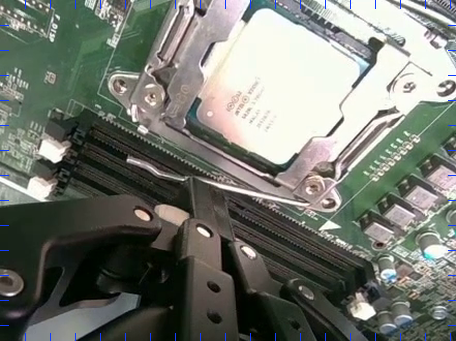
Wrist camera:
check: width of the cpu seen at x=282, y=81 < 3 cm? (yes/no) No
